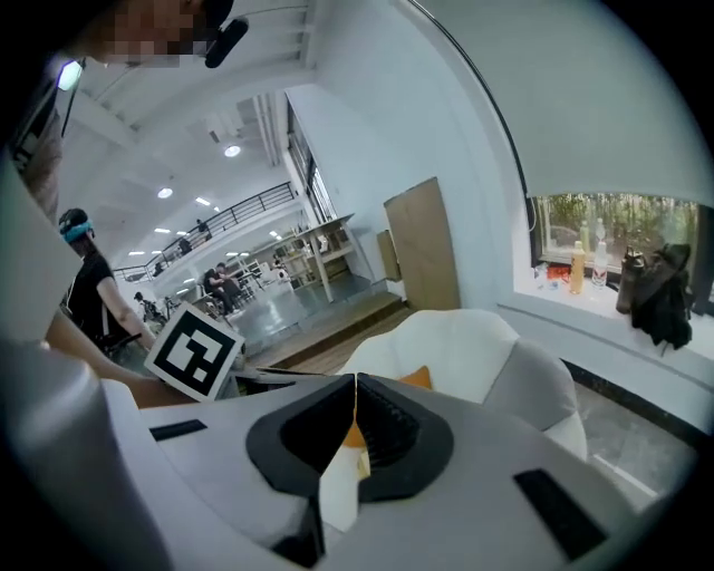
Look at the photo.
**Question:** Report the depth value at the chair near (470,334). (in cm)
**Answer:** It's roughly 49.9 centimetres from the lens.

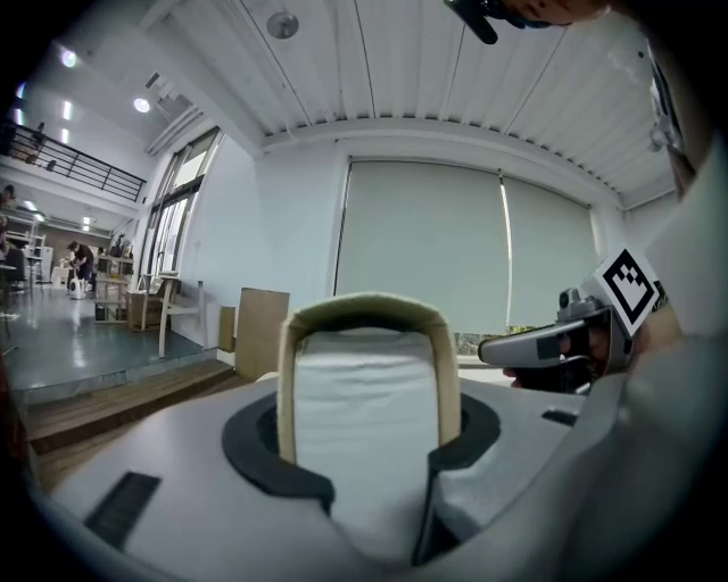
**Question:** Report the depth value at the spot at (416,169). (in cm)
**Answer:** It's roughly 162.2 centimetres from the lens.

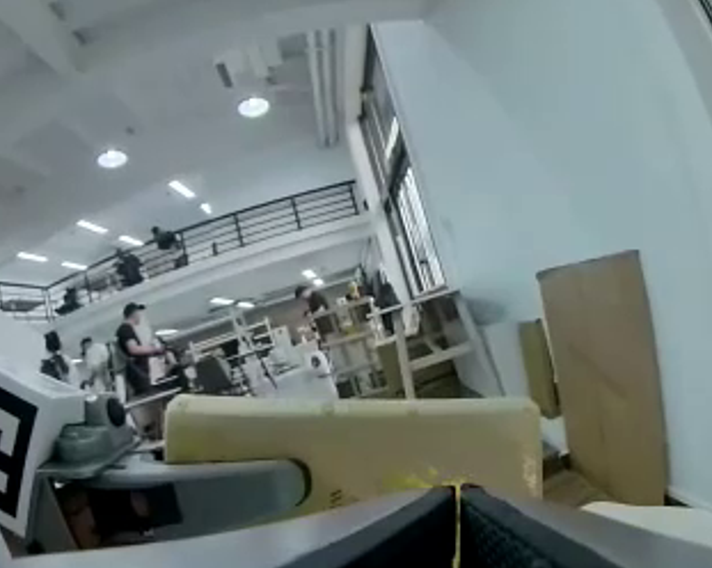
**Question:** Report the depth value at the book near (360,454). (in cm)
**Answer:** It's roughly 16.8 centimetres from the lens.

